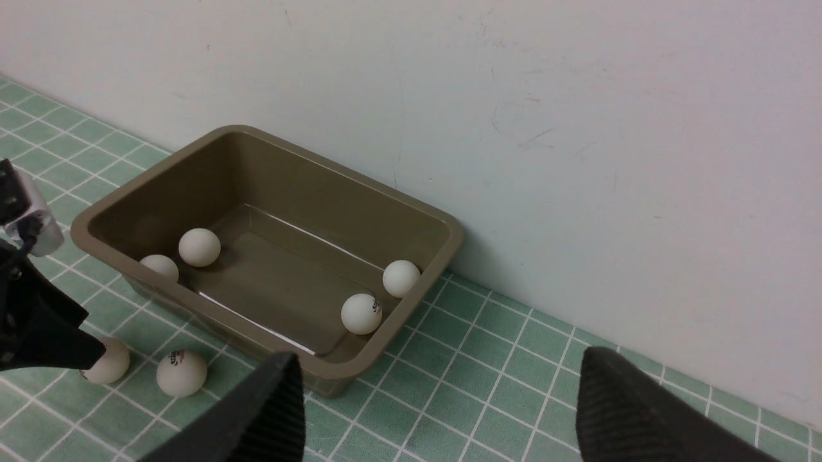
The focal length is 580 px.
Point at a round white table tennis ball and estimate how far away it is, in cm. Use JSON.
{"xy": [181, 369], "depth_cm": 48.4}
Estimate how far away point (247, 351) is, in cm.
53.2
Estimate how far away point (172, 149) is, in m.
0.75
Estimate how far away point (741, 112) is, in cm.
42.6
